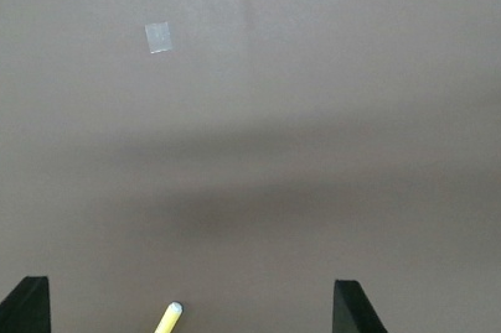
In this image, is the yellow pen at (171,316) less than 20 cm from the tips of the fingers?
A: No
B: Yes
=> A
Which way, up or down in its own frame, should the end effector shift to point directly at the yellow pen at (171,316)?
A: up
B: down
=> B
